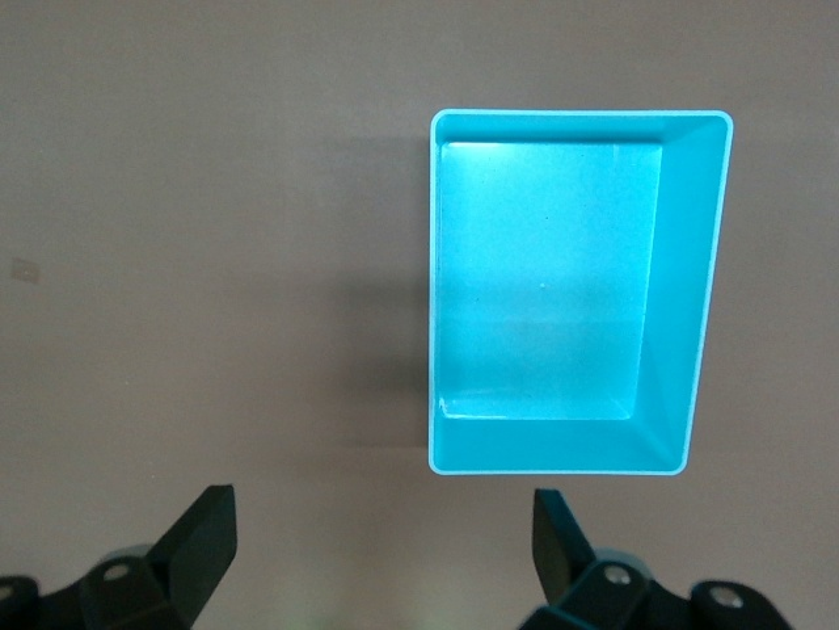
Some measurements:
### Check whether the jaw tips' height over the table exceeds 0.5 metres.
No.

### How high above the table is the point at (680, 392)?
0.081 metres.

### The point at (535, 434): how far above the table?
0.036 metres.

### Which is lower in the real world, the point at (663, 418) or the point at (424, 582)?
The point at (424, 582).

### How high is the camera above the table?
0.523 metres.

